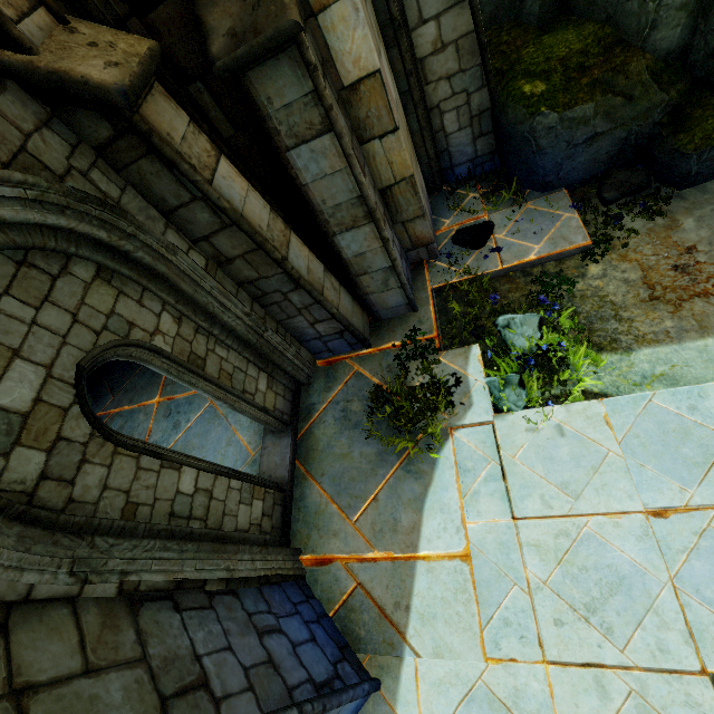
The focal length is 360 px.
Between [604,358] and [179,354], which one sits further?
[604,358]

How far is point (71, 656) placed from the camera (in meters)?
1.87

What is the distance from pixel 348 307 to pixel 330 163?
1.97 meters

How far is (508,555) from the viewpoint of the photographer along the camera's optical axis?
3.62m

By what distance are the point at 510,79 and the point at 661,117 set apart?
200 cm

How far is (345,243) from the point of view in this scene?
4.52 meters

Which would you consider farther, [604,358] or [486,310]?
[486,310]

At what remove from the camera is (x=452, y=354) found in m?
4.87

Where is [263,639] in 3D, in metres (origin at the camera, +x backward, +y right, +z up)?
(-2.98, -0.78, -2.36)

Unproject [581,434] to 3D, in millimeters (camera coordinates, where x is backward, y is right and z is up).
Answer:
(-3824, 2408, -831)

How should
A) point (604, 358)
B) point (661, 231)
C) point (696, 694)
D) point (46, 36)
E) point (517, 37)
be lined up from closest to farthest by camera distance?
point (46, 36)
point (696, 694)
point (604, 358)
point (661, 231)
point (517, 37)

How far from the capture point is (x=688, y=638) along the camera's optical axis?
9.41 feet

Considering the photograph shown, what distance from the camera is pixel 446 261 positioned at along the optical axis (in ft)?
18.9

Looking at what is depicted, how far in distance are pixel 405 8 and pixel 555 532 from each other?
6.34 meters

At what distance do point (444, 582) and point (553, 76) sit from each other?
648 cm

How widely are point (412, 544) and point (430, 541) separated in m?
0.21

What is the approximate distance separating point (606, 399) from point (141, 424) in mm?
7494

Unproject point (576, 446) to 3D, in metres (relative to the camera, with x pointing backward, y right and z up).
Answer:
(-3.79, 2.33, -0.95)

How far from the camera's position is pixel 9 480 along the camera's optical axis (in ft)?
7.24

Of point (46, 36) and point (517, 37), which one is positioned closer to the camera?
point (46, 36)

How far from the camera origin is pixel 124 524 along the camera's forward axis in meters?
2.73

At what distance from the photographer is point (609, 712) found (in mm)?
2877

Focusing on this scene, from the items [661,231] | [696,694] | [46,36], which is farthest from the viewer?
[661,231]
